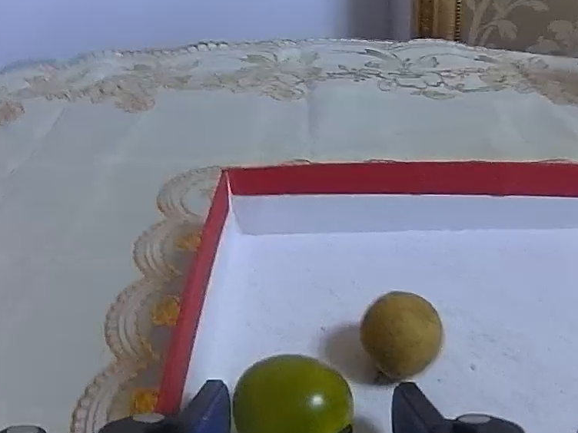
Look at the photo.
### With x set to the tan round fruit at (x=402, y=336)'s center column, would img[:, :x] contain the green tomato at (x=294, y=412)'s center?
yes

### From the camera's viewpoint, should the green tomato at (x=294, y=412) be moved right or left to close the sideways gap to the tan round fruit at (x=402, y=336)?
right

